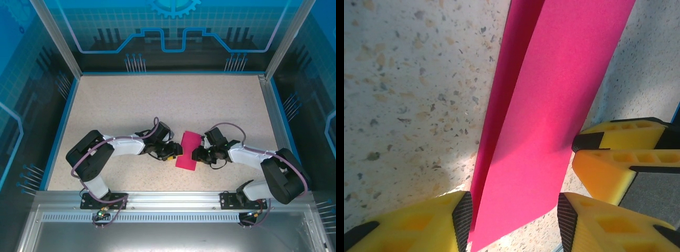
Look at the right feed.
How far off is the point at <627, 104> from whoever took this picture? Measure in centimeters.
It's roughly 21.8 centimeters from the lens.

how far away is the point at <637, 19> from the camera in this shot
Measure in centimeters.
About 15.9 centimeters from the camera.

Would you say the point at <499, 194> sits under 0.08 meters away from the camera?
Nope

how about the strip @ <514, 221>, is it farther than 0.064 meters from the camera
Yep

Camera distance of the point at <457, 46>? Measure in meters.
Close to 0.073 meters.

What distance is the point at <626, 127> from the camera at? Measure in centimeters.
Close to 16.4 centimeters.

